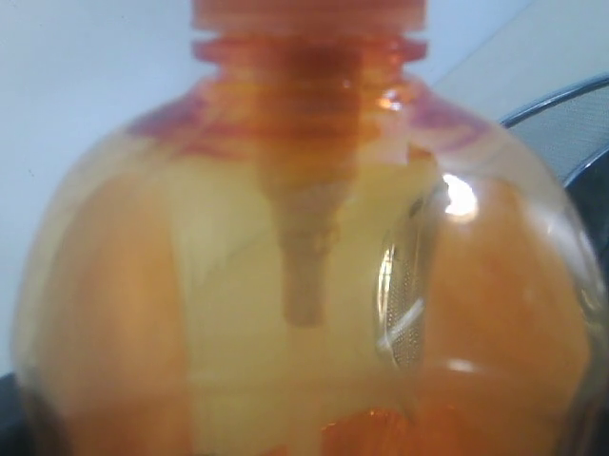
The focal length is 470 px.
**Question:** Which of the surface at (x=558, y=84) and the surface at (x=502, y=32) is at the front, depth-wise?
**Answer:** the surface at (x=558, y=84)

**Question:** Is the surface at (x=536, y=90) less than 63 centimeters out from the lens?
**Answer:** yes

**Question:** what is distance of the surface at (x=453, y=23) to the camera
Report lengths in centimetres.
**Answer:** 49.2 centimeters

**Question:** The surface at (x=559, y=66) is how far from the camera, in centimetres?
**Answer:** 40.7 centimeters

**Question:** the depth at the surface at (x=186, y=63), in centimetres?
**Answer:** 40.0 centimeters

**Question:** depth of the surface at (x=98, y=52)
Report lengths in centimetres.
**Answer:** 37.1 centimeters

